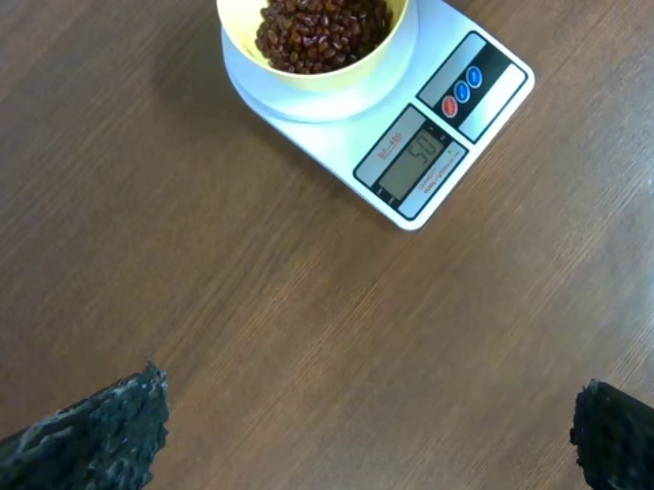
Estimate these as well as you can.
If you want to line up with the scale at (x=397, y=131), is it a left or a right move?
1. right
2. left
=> 1. right
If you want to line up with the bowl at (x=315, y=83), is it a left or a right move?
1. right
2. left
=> 2. left
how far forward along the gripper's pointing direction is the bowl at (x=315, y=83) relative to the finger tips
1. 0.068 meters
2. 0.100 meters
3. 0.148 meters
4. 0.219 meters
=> 4. 0.219 meters
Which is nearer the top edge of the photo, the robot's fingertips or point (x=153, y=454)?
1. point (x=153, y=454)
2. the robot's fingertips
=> 2. the robot's fingertips
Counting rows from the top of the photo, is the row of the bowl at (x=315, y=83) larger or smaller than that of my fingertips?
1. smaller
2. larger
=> 1. smaller
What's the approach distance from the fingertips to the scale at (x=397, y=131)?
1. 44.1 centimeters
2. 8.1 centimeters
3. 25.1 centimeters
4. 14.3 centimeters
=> 3. 25.1 centimeters
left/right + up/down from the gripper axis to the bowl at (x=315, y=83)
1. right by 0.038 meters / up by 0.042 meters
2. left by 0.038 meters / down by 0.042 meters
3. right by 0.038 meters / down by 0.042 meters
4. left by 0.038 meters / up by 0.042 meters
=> 4. left by 0.038 meters / up by 0.042 meters
